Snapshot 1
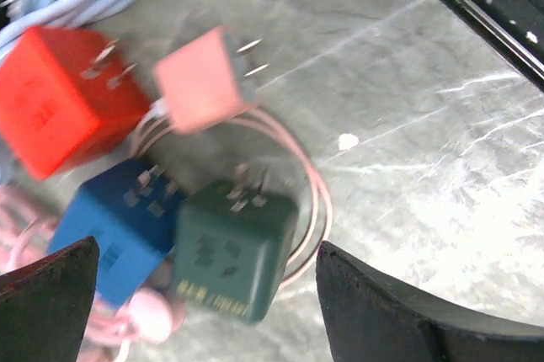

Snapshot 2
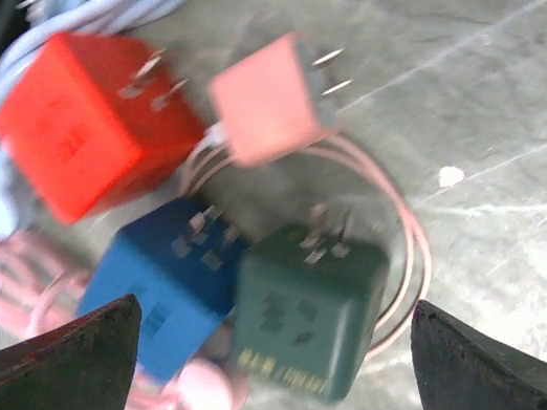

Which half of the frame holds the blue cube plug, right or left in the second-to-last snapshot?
Left
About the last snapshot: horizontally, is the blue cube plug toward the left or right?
Left
